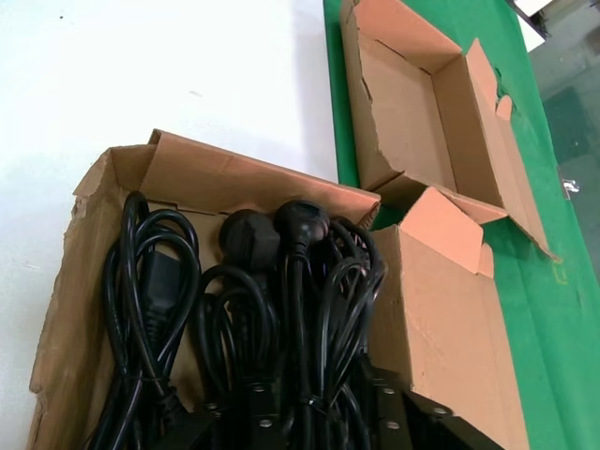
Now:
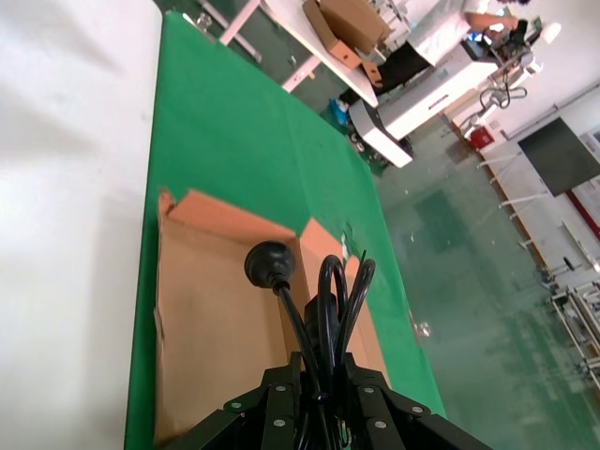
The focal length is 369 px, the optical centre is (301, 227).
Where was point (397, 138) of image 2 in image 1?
[528, 14]
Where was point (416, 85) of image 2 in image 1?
out of view
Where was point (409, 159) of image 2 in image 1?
[541, 41]
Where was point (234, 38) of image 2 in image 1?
out of view
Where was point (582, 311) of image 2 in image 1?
out of view
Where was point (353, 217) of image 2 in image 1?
[502, 63]
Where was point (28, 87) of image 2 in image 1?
out of view
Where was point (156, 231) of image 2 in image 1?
[338, 30]
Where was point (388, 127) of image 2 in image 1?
[519, 0]
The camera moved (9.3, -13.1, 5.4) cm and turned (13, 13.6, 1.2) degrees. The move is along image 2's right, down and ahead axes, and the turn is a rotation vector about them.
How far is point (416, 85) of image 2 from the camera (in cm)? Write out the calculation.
In image 1: out of view, so can't triangulate
Depth by eye: about 290.1 cm
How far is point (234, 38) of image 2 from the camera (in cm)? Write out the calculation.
In image 1: out of view, so can't triangulate
Depth by eye: about 257.6 cm
